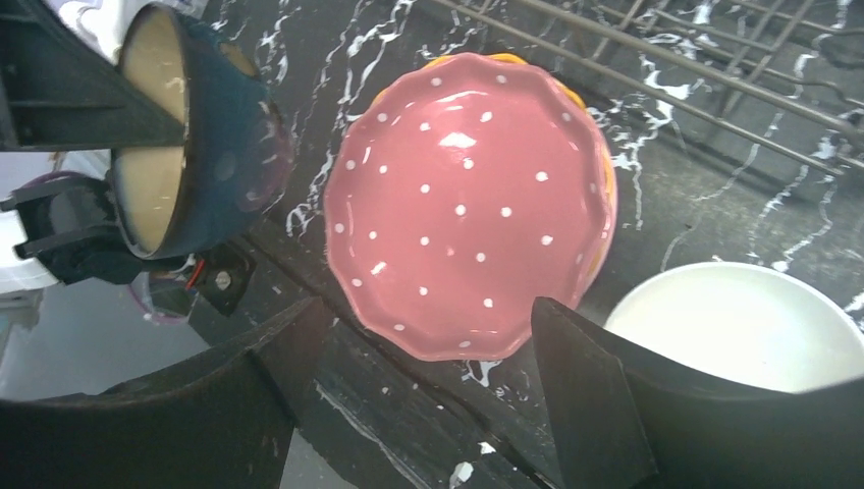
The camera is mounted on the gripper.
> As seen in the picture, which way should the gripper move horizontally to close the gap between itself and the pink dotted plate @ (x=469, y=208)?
right
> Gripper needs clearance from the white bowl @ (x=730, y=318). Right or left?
left
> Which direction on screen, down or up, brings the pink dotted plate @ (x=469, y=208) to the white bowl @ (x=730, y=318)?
down
